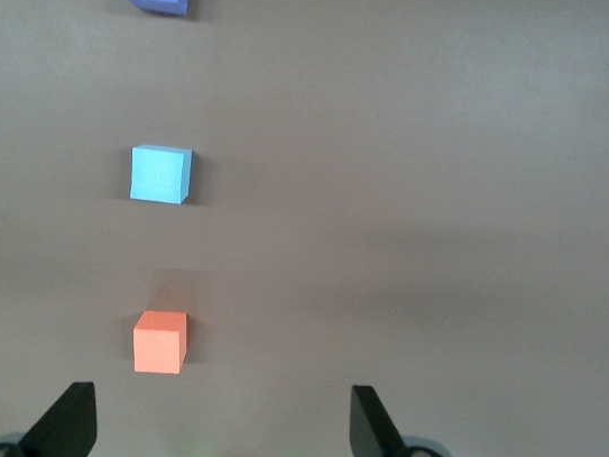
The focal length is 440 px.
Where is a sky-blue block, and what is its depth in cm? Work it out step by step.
Location: (159, 167)
Endpoints: (157, 202), (163, 146)
Apparent size = √((163 − 157)² + (202 − 146)²) = 56 px
True size ≈ 6.6 cm
Distance = focal length × true size ÷ apparent size = 440 × 6.6 ÷ 56 = 51.9 cm
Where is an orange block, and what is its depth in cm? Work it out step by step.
Location: (159, 330)
Endpoints: (160, 311), (160, 372)
Apparent size = 372 − 311 = 61 px
True size ≈ 8.2 cm
Distance = focal length × true size ÷ apparent size = 440 × 8.2 ÷ 61 = 59.1 cm
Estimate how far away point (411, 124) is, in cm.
54.9
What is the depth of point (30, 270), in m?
0.602
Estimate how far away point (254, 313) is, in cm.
61.9
